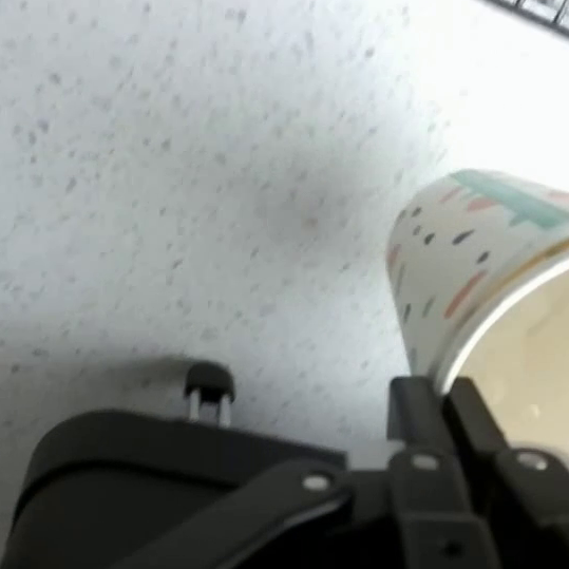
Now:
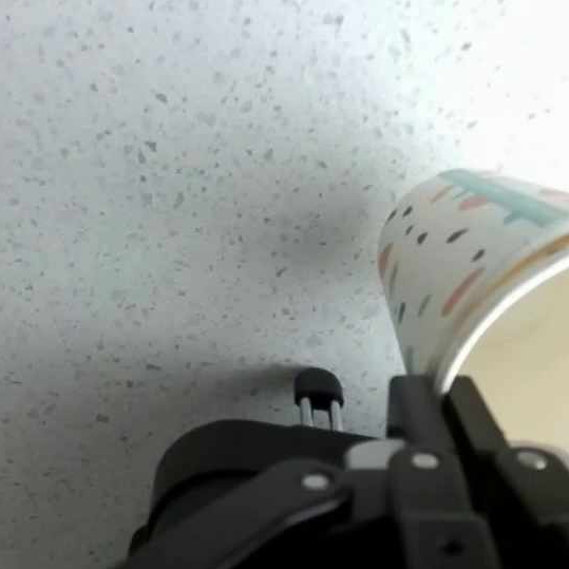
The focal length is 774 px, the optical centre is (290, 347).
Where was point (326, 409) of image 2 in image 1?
[215, 403]
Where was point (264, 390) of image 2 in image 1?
[156, 381]
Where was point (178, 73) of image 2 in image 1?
[74, 53]
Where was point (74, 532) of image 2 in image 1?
out of view
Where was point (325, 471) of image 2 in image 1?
on the gripper
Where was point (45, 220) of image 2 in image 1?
out of view
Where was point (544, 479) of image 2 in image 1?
on the gripper
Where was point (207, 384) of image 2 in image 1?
[95, 374]
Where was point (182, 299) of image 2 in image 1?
[71, 285]
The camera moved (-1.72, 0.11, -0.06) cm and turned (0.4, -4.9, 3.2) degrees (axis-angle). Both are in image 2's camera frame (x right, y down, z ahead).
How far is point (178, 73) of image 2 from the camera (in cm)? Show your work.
Same point in image 1: (74, 53)
Lens distortion: small
Without the rotation = (74, 53) rotated by (-0.4, 4.9, -3.2) degrees = (129, 76)
Parallax in x = 129 - 178 = -49 px
Pixels from centre = 129 - 290 = -161 px
Depth = (focal length * move right - pixels from centre * move ahead) / parallax = (774 * (-1.72) - (-161) * (-0.06)) / (-49) = (-1331.28 - 9.66) / (-49) = -1340.94 / (-49) = 27.4 cm
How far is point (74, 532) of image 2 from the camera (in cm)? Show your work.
Same point in image 1: out of view, so can't triangulate
Depth: about 35.8 cm
